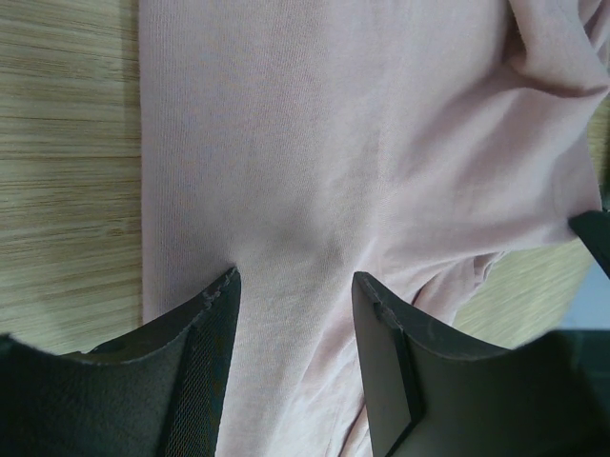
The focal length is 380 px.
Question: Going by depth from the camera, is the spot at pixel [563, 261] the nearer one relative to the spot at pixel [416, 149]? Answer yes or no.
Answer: no

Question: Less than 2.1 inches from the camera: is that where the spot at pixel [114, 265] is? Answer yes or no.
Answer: no

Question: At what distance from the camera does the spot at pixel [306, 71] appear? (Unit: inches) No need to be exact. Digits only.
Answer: 5

